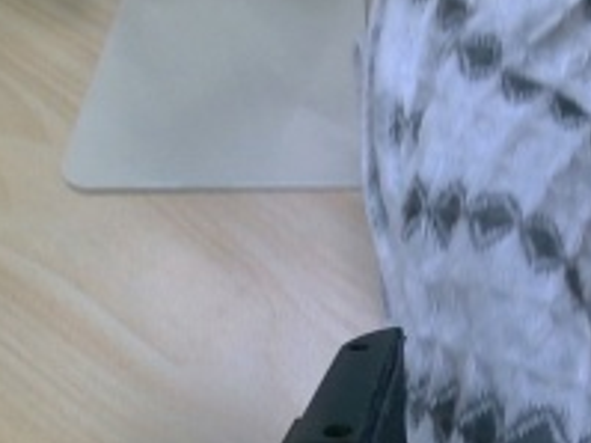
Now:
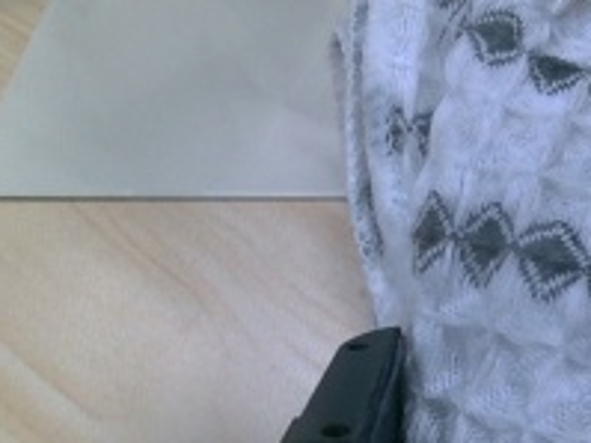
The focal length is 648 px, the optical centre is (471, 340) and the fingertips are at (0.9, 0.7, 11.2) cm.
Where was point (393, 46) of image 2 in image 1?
[399, 59]
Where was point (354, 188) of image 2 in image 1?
[366, 173]
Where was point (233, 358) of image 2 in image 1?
[278, 316]
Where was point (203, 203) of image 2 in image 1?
[249, 193]
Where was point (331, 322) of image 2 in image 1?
[354, 287]
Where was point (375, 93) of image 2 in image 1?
[383, 96]
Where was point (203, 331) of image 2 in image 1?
[254, 295]
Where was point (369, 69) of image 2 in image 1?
[379, 77]
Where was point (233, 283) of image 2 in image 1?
[276, 257]
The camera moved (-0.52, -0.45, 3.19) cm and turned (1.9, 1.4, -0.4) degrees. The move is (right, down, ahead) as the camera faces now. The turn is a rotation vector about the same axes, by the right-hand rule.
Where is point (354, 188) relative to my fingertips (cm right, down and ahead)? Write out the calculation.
Same point in image 1: (366, 173)
Lens distortion: small
Corrected for the turn = (366, 173) rotated by (-1.9, -1.4, 0.4) degrees = (352, 194)
Shift in y = 194 - 188 = 6 px, too small to triangulate
Depth by eye ~ 11.1 cm
Right of the camera = (x - centre x) * depth / focal length = (354 - 471) * 11.1 / 648 = -2.0 cm
Down from the camera = (y - centre y) * depth / focal length = (188 - 340) * 11.1 / 648 = -2.6 cm
From the fingertips = (right, down, depth) - fingertips = (-2.0, -2.6, 11.1) - (0.9, 0.7, 11.2) = (-2.9, -3.3, -0.1) cm
Between the fingers? no
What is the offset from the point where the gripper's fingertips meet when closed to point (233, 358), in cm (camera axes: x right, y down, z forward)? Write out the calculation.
Same point in image 1: (278, 316)
Lens distortion: small
Corrected for the turn = (278, 316) rotated by (-1.9, -1.4, 0.4) degrees = (261, 336)
Shift in x = 261 - 233 = 28 px
Pixels from centre = 261 - 471 = -210 px
Depth = (focal length * move right - pixels from centre * move ahead) / shift = (648 * (-0.52) - (-210) * 3.19) / 28 = (-336.96 - (-669.9)) / 28 = 332.94 / 28 = 11.9 cm
Right of the camera = (x - centre x) * depth / focal length = (233 - 471) * 11.9 / 648 = -4.4 cm
Down from the camera = (y - centre y) * depth / focal length = (358 - 340) * 11.9 / 648 = 0.3 cm
From the fingertips = (right, down, depth) - fingertips = (-4.4, 0.3, 11.9) - (0.9, 0.7, 11.2) = (-5.3, -0.4, 0.7) cm
Between the fingers? no
